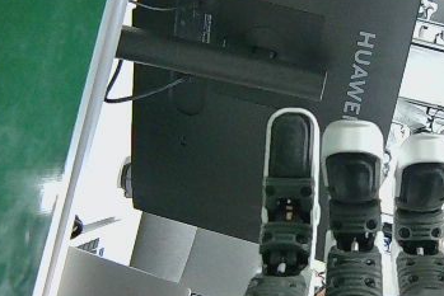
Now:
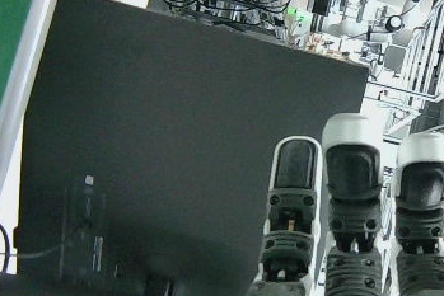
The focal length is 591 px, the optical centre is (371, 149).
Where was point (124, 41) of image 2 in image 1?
out of view
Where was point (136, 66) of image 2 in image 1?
out of view
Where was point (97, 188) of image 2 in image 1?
out of view
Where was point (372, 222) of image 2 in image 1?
moved
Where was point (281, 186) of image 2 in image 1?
moved
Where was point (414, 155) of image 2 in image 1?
moved
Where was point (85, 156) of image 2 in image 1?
out of view
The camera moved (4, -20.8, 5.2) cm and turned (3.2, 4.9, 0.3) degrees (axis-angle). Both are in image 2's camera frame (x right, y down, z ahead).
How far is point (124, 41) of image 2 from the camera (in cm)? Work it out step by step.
Same point in image 1: out of view, so can't triangulate
Depth by eye ≈ 55.2 cm
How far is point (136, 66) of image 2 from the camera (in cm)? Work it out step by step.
Same point in image 1: out of view, so can't triangulate
Depth by eye ≈ 55.4 cm
